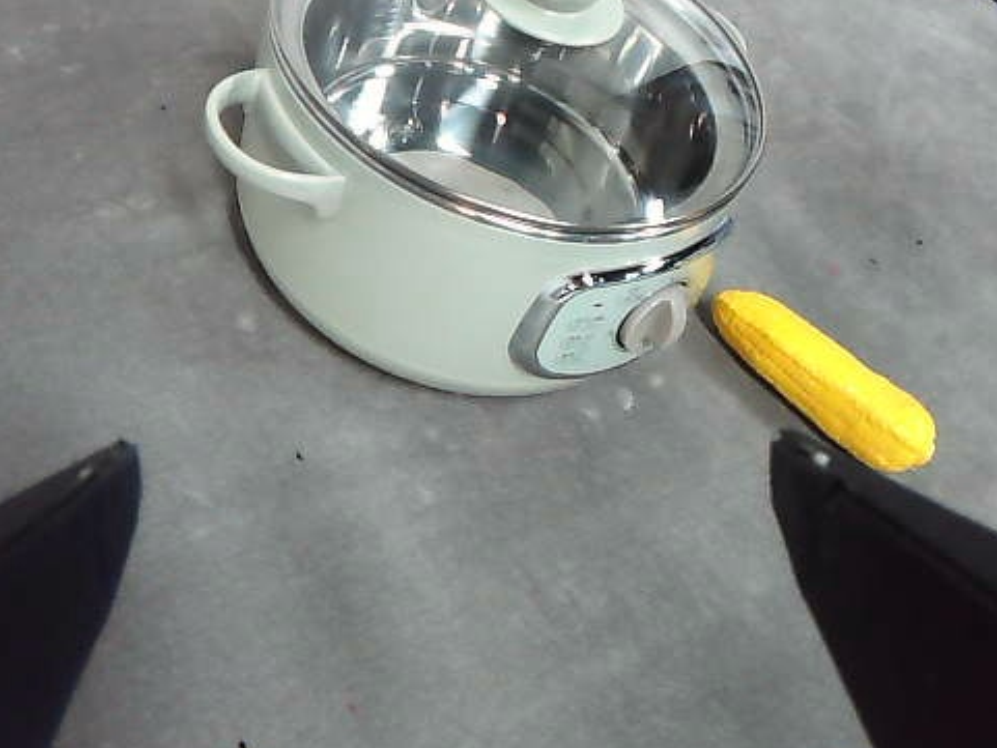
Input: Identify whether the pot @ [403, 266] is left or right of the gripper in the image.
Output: I'm going with left.
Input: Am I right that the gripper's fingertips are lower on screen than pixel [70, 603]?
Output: No.
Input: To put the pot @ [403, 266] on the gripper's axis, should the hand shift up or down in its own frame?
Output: The gripper should go down.
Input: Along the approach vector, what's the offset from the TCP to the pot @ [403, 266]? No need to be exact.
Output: 0.25m from the fingertips.
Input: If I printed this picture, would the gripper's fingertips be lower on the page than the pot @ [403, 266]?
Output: Yes.
